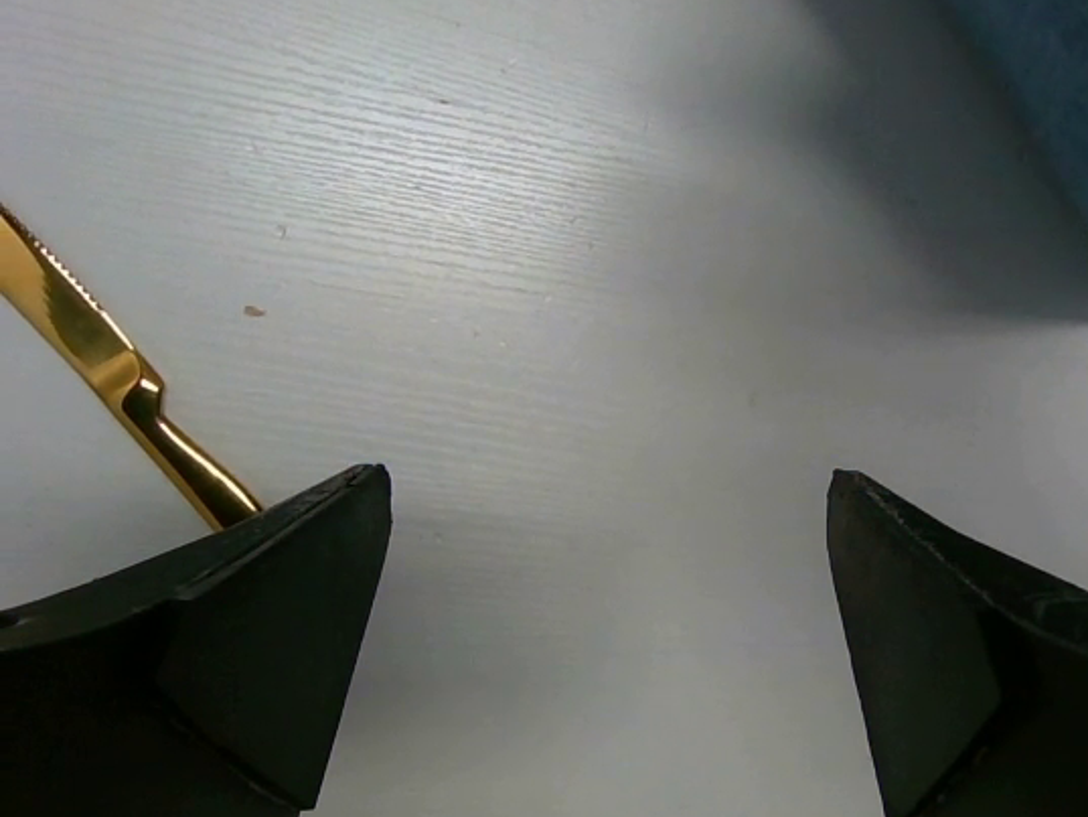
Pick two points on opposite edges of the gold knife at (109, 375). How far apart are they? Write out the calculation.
Physical size ≈ 1.9 cm
Endpoints: (93, 390), (137, 350)
Apparent size = √((137 − 93)² + (390 − 350)²) = 59 px
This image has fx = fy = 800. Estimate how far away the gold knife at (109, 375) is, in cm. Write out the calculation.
Distance from the camera = focal length × physical size ÷ apparent size = 800 × 1.9 ÷ 59 = 25.8 cm
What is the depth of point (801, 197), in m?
0.346
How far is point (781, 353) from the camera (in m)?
0.349
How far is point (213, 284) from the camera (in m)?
0.270
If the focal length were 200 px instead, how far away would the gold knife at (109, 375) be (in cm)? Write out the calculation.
Distance from the camera = focal length × physical size ÷ apparent size = 200 × 1.9 ÷ 59 = 6.4 cm
